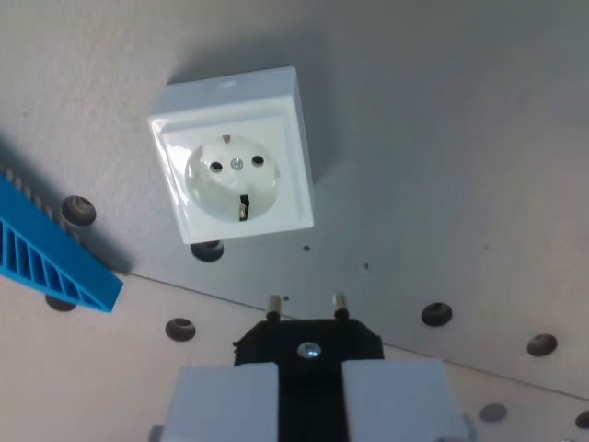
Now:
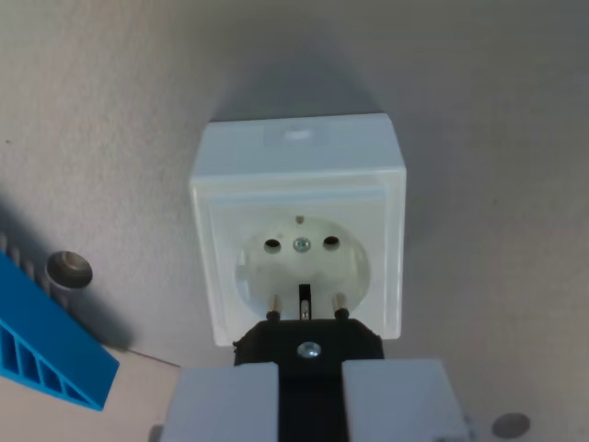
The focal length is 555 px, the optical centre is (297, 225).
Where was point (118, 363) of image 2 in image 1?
[122, 283]
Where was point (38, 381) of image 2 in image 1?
[60, 291]
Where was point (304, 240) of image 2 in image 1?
[238, 160]
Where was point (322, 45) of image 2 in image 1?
[240, 20]
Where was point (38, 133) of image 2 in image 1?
[45, 105]
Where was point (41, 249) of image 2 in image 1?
[56, 195]
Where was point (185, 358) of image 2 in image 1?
[174, 277]
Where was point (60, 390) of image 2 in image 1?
[78, 298]
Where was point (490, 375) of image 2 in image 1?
[413, 271]
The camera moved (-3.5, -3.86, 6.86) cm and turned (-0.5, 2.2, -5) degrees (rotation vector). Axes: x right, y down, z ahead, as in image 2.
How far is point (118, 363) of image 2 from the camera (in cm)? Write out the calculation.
In image 1: (122, 283)
Lens distortion: small
With the camera's turn undone = (122, 283) rotated by (0.5, -2.2, 5) degrees = (94, 262)
Disparity in y = 262 - 363 = -101 px
Pixels from centre = 262 - 225 = 37 px
Depth = (focal length * move down - pixels from centre * move ahead) / disparity = (555 * (-3.86) - 37 * 6.86) / (-101) = (-2142.3 - 253.82) / (-101) = -2396.12 / (-101) = 23.7 cm
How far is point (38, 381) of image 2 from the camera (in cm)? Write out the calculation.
In image 1: (60, 291)
Lens distortion: small
With the camera's turn undone = (60, 291) rotated by (0.5, -2.2, 5) degrees = (30, 265)
Disparity in y = 265 - 381 = -116 px
Pixels from centre = 265 - 225 = 40 px
Depth = (focal length * move down - pixels from centre * move ahead) / disparity = (555 * (-3.86) - 40 * 6.86) / (-116) = (-2142.3 - 274.4) / (-116) = -2416.7 / (-116) = 20.8 cm
